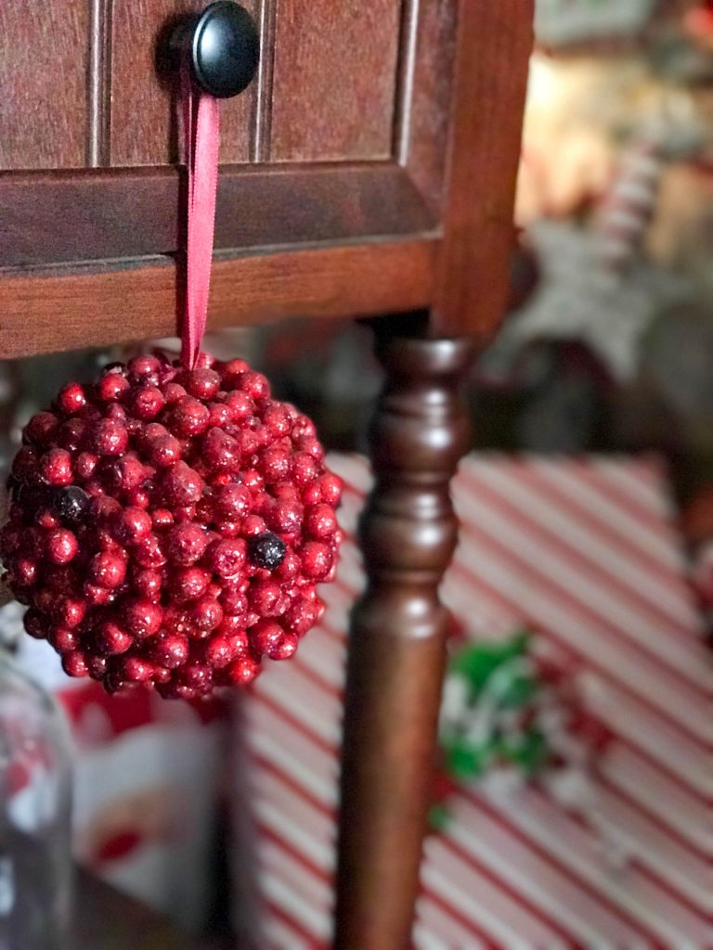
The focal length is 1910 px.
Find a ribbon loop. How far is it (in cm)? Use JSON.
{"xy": [198, 211], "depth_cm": 66.6}
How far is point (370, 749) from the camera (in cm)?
85.3
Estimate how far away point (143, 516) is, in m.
0.627
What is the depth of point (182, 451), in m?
0.647
